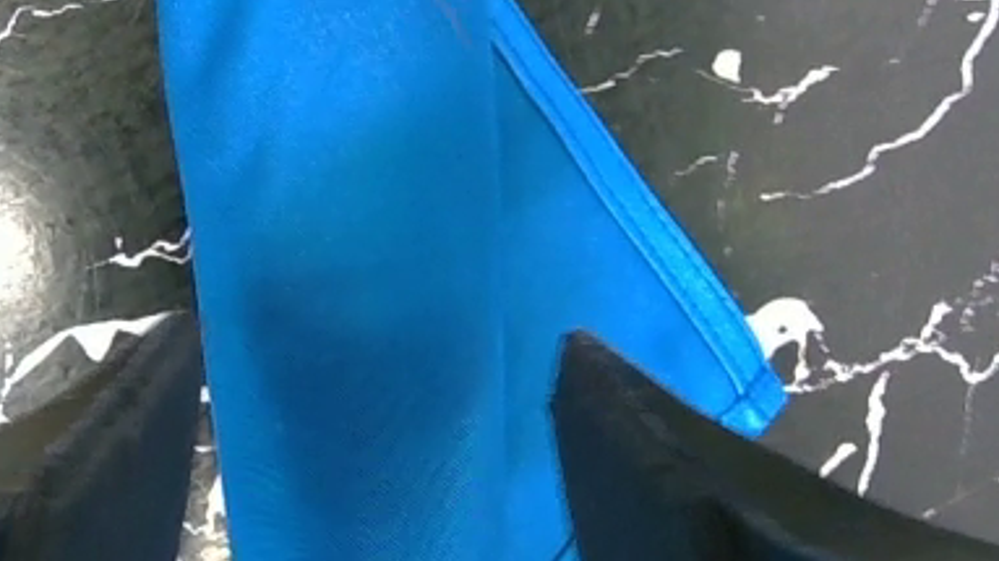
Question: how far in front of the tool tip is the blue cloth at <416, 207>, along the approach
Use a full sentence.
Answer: Projected onto the approach axis, the distance from the fingertips to the blue cloth at <416, 207> comes to 1.0 inches.

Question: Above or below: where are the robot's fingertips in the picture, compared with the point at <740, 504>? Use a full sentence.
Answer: In the picture, the robot's fingertips are above the point at <740, 504>.

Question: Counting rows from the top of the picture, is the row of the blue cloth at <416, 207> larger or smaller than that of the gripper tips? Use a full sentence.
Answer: The row number is smaller for the blue cloth at <416, 207>.

